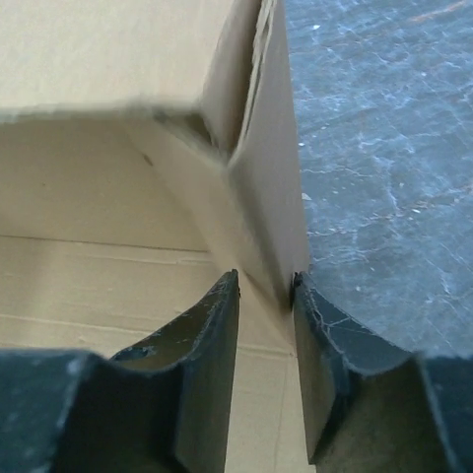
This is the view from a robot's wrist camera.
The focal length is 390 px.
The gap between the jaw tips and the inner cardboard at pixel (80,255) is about 6.8 inches.
